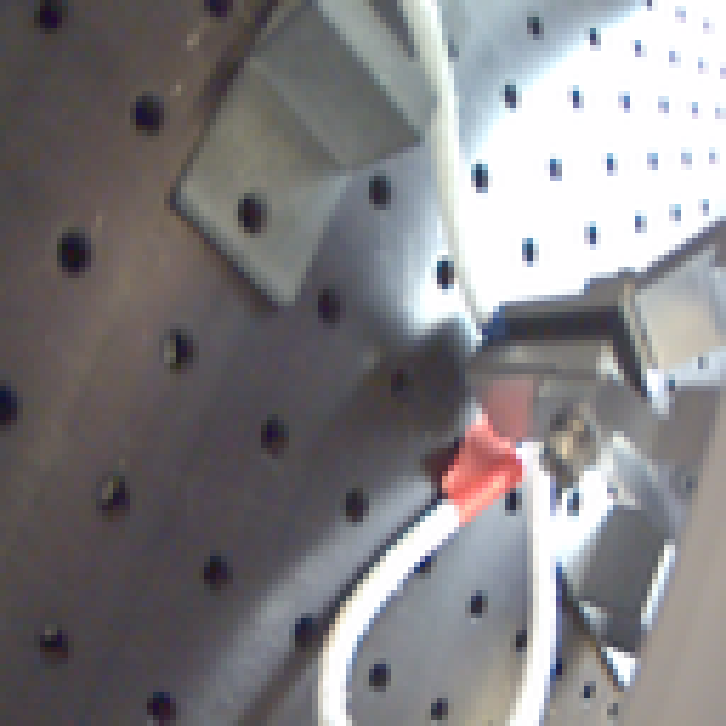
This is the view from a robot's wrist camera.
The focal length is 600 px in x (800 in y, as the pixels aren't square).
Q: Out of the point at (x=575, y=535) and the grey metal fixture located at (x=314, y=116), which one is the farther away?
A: the point at (x=575, y=535)
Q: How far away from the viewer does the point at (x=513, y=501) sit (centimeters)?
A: The depth is 17.5 cm.
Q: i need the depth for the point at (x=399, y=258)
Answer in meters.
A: Approximately 0.142 m.
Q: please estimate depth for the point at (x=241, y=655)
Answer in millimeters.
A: 120 mm, roughly.
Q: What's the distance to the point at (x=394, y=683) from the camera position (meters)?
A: I'd say 0.145 m.
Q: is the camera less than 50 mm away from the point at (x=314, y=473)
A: nope
